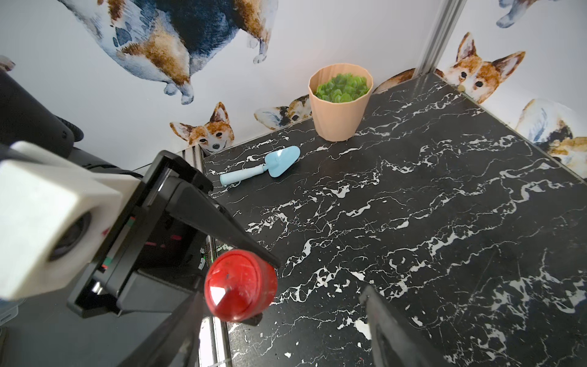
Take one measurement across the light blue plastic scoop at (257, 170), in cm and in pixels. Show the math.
True size ≈ 17.8 cm
Edge pixels: (231, 183), (300, 152)
Size in pixels = √((300 - 231)² + (183 - 152)²) = 76 px
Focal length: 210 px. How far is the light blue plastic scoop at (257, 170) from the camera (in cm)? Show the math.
Depth = focal length · true size / size in pixels = 210 · 17.8 / 76 = 49.2 cm
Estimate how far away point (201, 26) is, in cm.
39.3
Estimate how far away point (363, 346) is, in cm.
30.8
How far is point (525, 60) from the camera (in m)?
0.43
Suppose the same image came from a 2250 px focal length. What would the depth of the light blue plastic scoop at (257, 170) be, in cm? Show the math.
Depth = focal length · true size / size in pixels = 2250 · 17.8 / 76 = 527.0 cm
